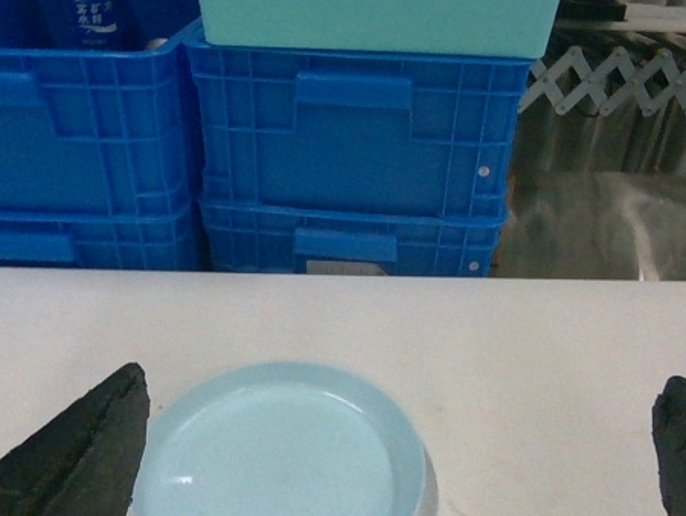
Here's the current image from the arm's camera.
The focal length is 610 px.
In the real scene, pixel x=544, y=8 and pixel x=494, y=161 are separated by 5.5 inches, point to point.
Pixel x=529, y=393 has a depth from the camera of 18.6 inches.
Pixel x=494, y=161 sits 22.8 inches from the camera.
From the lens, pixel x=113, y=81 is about 20.4 inches away.
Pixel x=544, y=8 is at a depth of 19.7 inches.
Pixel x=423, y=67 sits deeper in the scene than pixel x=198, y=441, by 4.4 inches.
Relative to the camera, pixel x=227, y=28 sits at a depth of 20.4 inches.
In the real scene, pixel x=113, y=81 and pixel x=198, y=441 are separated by 12.1 inches, point to point.
